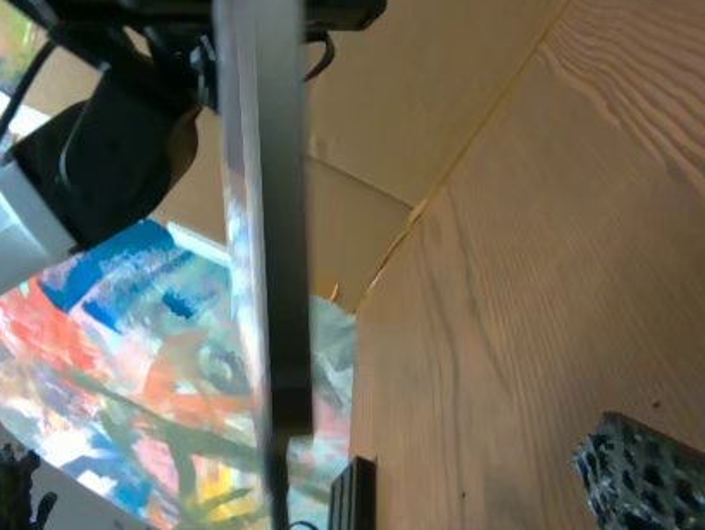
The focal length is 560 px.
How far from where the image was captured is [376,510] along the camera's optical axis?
1.779ft

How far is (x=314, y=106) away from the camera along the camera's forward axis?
2.534 feet

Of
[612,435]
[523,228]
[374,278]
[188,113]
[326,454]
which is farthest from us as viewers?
[326,454]

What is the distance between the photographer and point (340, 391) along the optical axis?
1028 millimetres

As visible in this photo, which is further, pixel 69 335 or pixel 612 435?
pixel 69 335

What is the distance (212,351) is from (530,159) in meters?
0.67

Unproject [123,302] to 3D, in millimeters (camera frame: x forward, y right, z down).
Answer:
(978, -418, 69)

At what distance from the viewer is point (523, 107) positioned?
2.202ft

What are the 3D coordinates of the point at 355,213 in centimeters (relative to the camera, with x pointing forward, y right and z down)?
(85.1, 0.3, -7.8)

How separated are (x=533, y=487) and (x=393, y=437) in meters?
0.23

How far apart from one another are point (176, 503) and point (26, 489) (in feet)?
4.35

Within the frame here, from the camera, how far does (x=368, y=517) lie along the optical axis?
1.759 ft

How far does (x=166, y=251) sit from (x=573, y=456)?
2.421ft

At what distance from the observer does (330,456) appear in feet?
3.65

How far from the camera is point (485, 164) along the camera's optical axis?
701 millimetres

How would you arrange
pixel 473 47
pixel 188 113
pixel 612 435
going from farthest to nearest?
1. pixel 473 47
2. pixel 188 113
3. pixel 612 435

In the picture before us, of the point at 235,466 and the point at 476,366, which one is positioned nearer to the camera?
the point at 476,366

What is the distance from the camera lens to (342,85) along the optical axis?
2.481ft

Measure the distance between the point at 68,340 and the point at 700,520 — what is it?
3.711 feet

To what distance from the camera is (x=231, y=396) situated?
1079 mm

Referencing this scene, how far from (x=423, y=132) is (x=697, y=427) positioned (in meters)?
0.57

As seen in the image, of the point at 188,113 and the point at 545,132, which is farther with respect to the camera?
the point at 545,132

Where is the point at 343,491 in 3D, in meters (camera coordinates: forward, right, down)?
(0.577, -0.010, 0.233)
